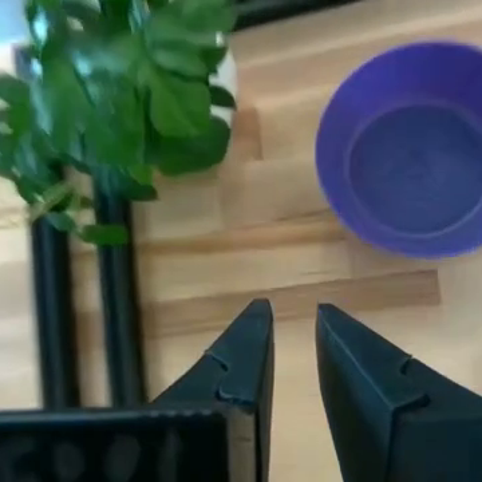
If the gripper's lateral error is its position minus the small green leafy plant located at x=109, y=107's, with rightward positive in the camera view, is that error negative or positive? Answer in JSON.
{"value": "positive"}
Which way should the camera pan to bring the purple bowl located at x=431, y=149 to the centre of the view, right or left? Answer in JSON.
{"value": "right"}
